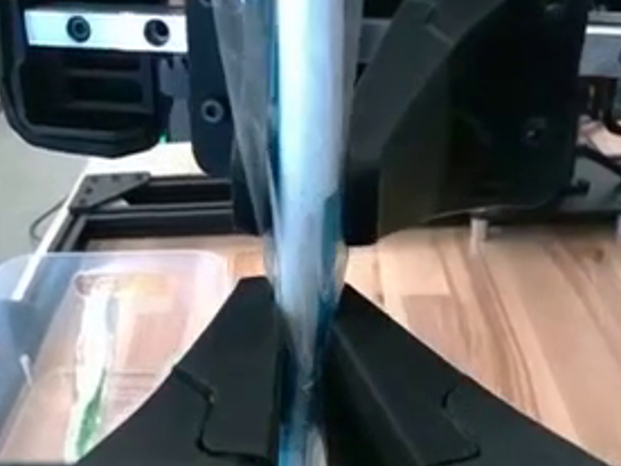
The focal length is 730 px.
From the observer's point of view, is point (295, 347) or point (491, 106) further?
point (491, 106)

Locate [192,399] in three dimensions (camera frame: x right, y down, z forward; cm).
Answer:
(-1.1, 1.6, 7.0)

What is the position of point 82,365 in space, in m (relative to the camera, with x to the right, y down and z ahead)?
(-0.127, 0.074, 0.397)

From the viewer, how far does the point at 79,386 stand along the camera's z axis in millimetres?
387

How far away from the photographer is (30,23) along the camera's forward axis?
6.61 inches

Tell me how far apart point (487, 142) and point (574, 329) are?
0.361m

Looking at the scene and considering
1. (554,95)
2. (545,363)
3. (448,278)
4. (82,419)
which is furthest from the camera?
(448,278)

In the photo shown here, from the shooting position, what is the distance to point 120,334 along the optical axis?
436 mm

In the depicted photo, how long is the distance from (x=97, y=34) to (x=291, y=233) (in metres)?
0.103

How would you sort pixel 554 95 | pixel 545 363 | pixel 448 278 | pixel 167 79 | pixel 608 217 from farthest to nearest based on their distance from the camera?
1. pixel 608 217
2. pixel 448 278
3. pixel 545 363
4. pixel 167 79
5. pixel 554 95

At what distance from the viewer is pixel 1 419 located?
15.98 inches

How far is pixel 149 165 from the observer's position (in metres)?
0.688

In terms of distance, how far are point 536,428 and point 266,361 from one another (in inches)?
1.08

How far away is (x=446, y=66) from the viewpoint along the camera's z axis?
11.3cm

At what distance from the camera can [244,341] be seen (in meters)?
0.084

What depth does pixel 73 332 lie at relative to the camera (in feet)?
1.472

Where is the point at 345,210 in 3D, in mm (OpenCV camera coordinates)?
(4, -3, 90)

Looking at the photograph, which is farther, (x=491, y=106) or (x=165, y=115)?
(x=165, y=115)

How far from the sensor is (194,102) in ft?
0.515

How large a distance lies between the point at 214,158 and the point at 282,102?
8.0 cm

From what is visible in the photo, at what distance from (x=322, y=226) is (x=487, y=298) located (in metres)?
0.437

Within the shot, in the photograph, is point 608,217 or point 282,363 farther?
point 608,217

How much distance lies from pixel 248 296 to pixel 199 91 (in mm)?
68
